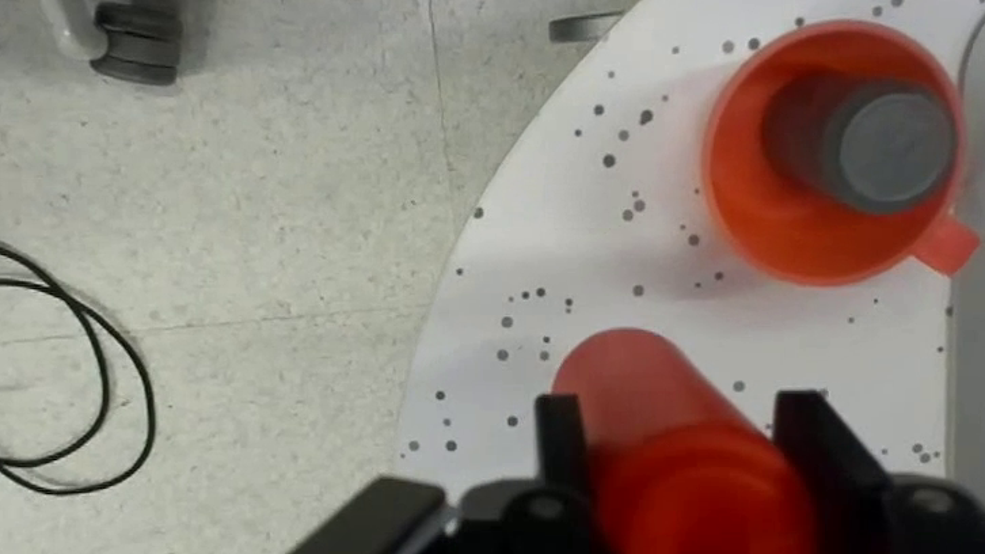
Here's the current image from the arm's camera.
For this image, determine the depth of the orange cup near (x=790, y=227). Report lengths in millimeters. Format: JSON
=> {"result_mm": 223}
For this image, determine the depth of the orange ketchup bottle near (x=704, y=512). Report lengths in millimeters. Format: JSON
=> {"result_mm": 136}
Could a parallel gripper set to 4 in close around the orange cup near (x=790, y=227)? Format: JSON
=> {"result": true}
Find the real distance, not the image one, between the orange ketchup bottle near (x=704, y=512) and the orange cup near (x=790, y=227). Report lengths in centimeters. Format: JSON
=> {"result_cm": 10.6}
